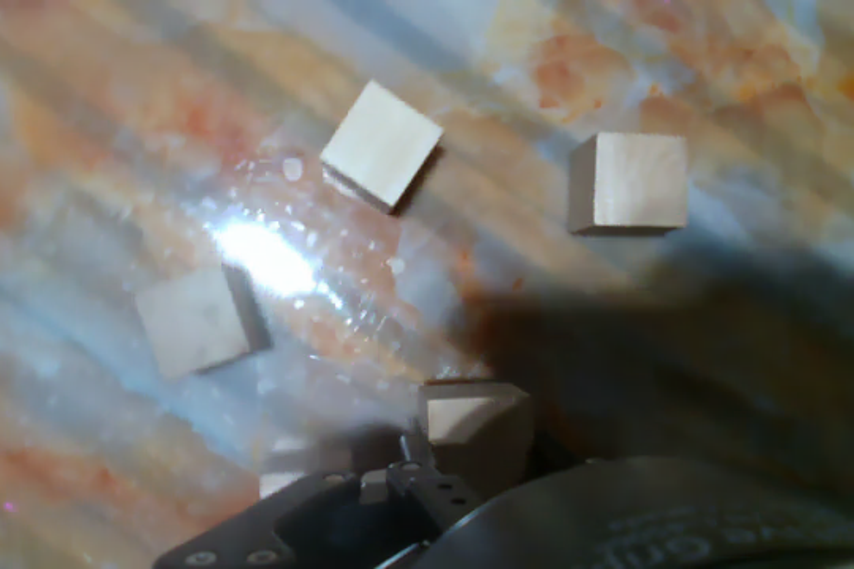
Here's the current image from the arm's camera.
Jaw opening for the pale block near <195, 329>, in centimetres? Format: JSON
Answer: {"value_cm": 2.9}
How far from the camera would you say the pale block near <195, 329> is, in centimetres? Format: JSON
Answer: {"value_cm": 22.9}
